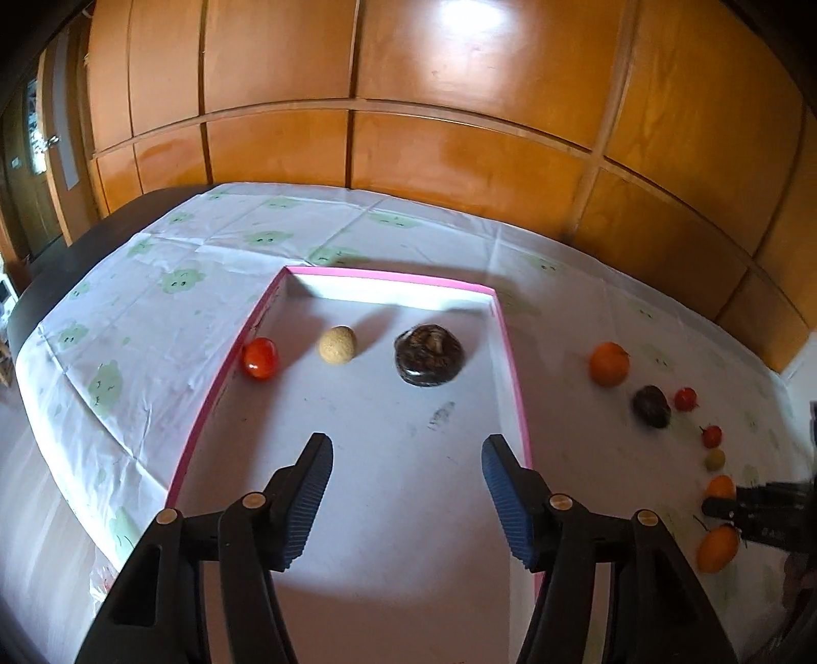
> Suppose a gust pushed the dark round fruit at [429, 356] rightward in the camera's view. Would that bring it nearer to the red fruit at [259, 358] side to side?
No
> If the picture were mirrored vertically, on which side of the dark round fruit at [429, 356] would the red fruit at [259, 358] show up, right or left?
Left
